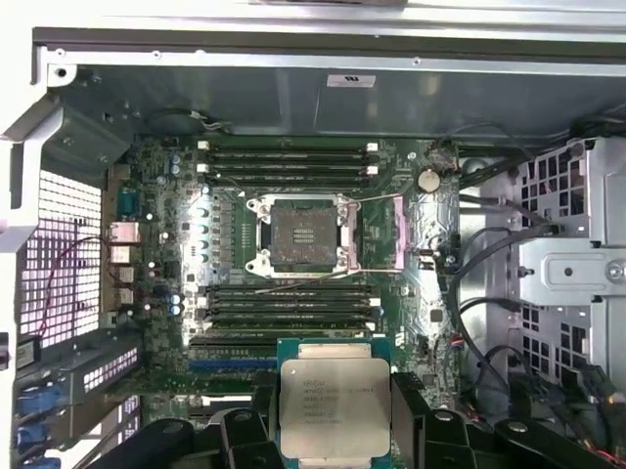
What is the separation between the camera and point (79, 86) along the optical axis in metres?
0.22

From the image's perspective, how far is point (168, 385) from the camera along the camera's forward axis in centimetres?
29.4

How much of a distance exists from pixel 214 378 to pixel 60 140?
0.669 feet

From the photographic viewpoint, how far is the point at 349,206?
0.35m

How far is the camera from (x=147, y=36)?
202mm

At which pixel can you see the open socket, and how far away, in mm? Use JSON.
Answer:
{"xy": [304, 237], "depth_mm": 350}

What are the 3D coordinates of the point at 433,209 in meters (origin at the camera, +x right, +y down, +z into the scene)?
(0.112, -0.028, 0.358)

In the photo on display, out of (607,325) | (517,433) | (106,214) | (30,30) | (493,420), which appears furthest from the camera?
(493,420)

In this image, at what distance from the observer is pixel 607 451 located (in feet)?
0.90

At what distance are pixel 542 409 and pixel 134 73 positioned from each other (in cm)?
35.2

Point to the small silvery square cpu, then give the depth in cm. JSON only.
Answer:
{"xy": [335, 405], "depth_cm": 14.5}

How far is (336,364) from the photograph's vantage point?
147 millimetres

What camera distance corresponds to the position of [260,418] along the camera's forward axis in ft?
0.34

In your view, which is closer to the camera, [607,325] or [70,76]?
[70,76]

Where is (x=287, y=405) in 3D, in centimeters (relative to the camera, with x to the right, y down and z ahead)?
(-1.0, 6.3, 14.5)

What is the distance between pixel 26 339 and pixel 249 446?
18.3 centimetres

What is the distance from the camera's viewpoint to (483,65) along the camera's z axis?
21.1 cm

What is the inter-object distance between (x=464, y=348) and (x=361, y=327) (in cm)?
9.0

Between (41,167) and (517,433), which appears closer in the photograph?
(517,433)
